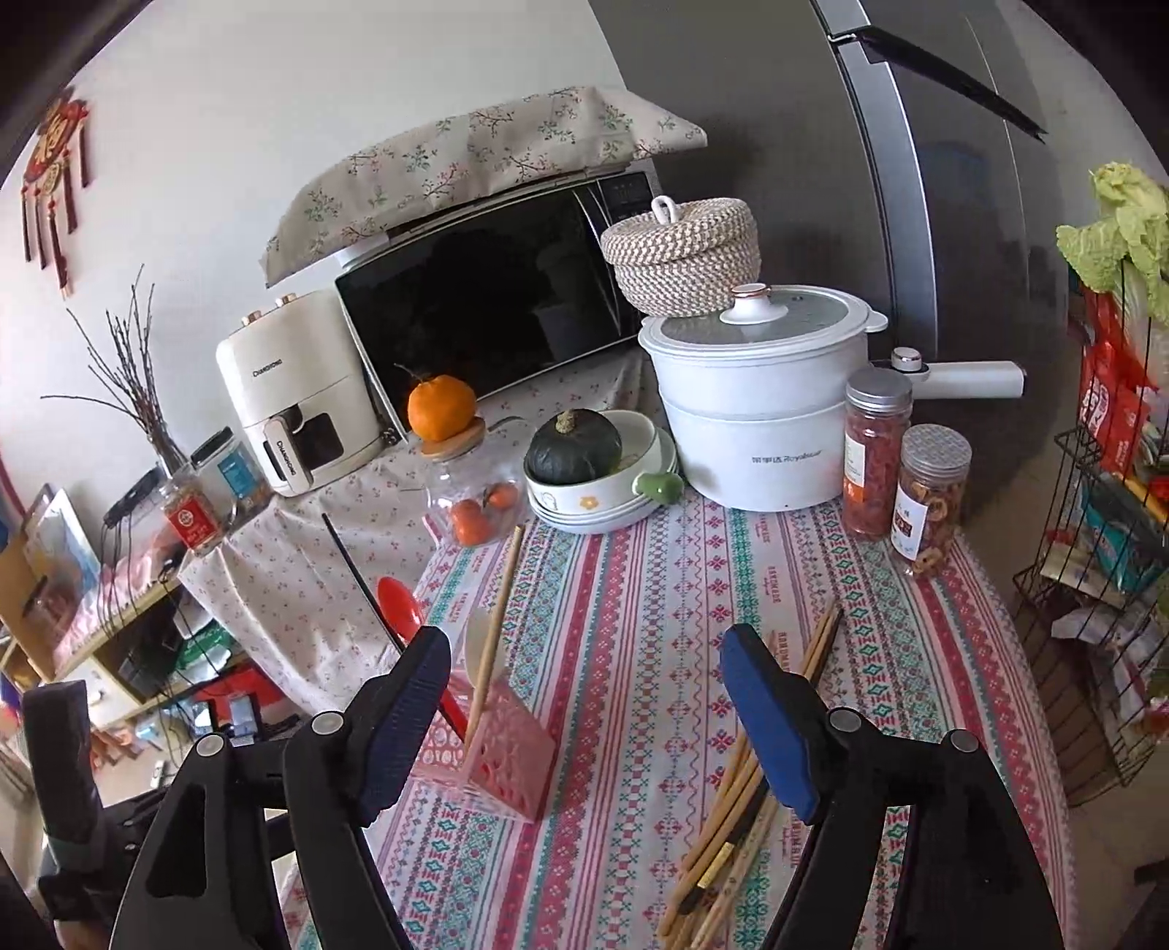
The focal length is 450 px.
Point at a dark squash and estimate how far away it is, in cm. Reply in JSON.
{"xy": [574, 446], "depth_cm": 44.9}
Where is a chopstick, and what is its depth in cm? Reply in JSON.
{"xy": [489, 655], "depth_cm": 22.6}
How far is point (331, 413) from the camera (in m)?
0.582
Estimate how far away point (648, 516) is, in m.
0.483
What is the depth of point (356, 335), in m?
0.489
